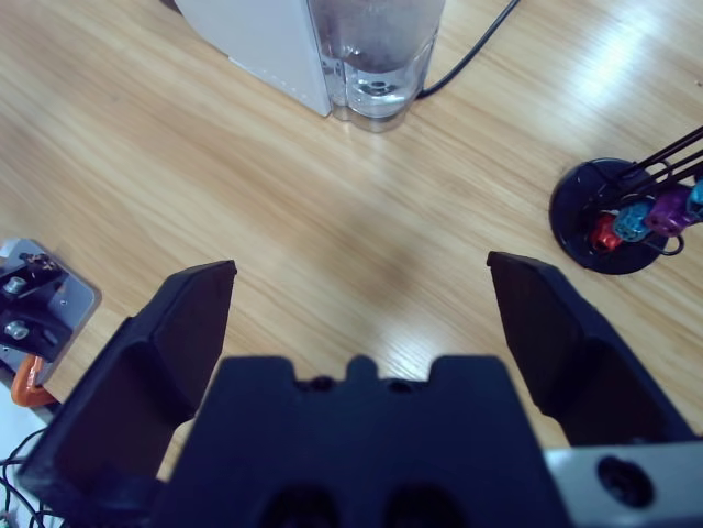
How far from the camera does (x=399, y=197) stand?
0.319m

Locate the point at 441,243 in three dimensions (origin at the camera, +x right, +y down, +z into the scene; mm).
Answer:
(77, -34, 312)

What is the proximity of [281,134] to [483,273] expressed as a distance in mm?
242

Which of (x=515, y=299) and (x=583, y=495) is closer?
(x=583, y=495)

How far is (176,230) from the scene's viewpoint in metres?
0.323

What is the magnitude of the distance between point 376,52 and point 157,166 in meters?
0.246

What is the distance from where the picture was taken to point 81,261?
32.3 centimetres

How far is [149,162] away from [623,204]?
17.04 inches

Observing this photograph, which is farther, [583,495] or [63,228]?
[63,228]

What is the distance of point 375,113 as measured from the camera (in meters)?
0.298

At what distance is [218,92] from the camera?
33.7 centimetres

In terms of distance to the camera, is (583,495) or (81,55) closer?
(583,495)

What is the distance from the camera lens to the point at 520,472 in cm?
4.5

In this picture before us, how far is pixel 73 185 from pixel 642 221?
516 millimetres

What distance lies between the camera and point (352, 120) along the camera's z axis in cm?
32.1

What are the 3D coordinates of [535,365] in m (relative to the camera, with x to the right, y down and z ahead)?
(0.051, 0.025, 0.095)

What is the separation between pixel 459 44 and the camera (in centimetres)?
33.2
